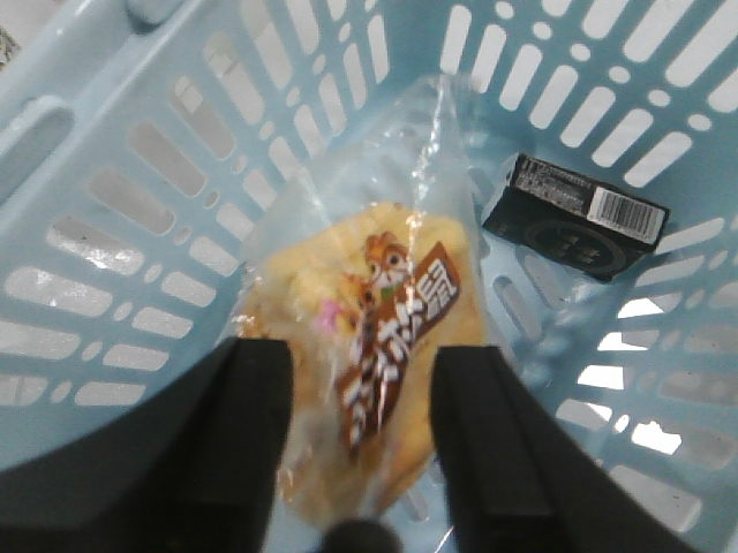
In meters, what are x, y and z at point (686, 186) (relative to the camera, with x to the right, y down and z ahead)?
(0.144, -0.030, 0.260)

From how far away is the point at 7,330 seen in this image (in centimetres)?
18.3

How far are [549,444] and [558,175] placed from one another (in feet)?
0.66

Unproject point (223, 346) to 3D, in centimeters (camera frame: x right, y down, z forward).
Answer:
(-2.9, 1.9, 11.1)

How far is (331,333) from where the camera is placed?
15.3 cm

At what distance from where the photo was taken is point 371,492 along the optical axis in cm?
14.8

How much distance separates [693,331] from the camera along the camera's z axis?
0.21m

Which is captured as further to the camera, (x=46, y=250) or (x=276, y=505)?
(x=46, y=250)

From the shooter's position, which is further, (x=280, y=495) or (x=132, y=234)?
(x=132, y=234)

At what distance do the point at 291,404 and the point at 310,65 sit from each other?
169 mm

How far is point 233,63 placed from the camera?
201 mm

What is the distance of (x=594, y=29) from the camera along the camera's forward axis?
0.763 feet

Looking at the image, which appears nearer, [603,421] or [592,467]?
[592,467]

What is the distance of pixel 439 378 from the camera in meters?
0.11

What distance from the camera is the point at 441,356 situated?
111 millimetres

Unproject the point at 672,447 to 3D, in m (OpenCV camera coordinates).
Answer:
(0.099, 0.064, 0.185)

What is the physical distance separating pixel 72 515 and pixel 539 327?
268 millimetres

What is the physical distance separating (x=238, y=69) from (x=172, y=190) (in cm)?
5.1

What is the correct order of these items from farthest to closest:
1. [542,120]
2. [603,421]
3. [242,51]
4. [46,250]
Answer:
1. [542,120]
2. [603,421]
3. [242,51]
4. [46,250]

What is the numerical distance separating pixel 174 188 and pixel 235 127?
3.4cm

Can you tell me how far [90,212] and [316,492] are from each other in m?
0.11

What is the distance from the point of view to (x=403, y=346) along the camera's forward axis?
15.3 centimetres

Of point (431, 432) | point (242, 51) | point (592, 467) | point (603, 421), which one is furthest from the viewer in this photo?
point (603, 421)
